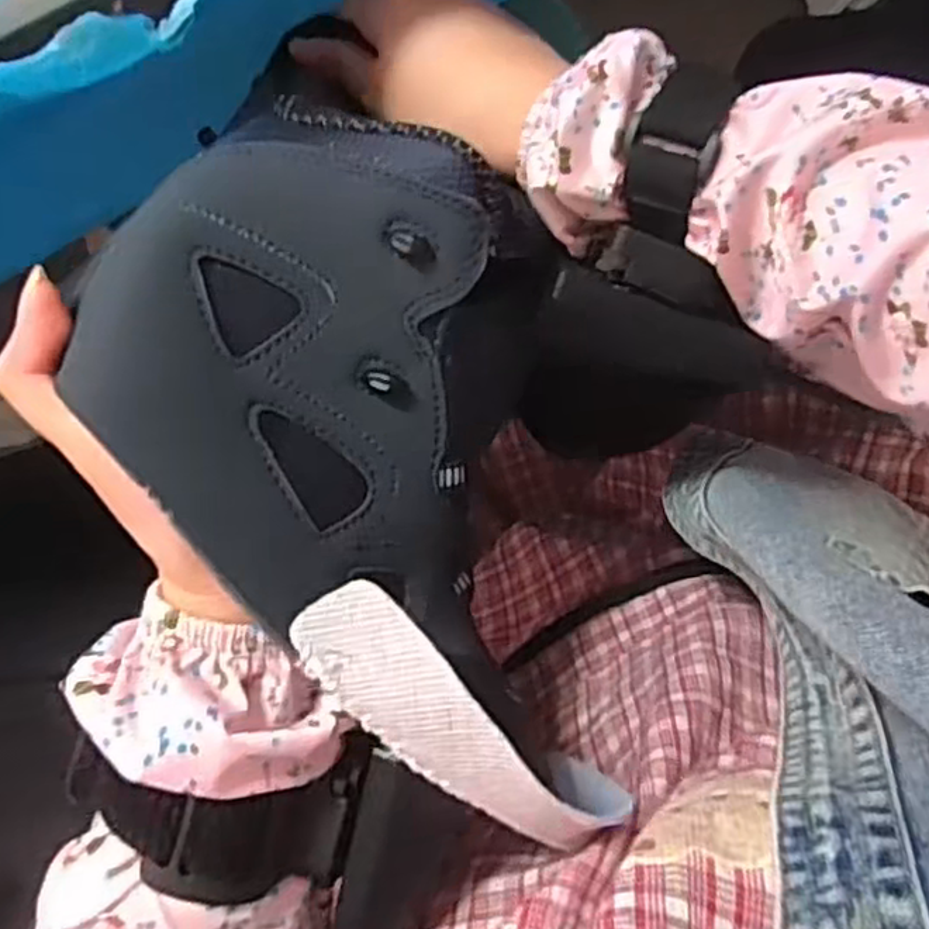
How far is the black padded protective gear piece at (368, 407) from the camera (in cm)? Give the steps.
Edges: (81, 277), (627, 823)
Actual size ≈ 21.9 cm
Size in pixels = sqrt((627 - 81)^2 + (823 - 277)^2) = 772 px
Focal length ≈ 890 px
Depth = focal length * actual size / size in pixels = 890 * 21.9 / 772 = 25.2 cm
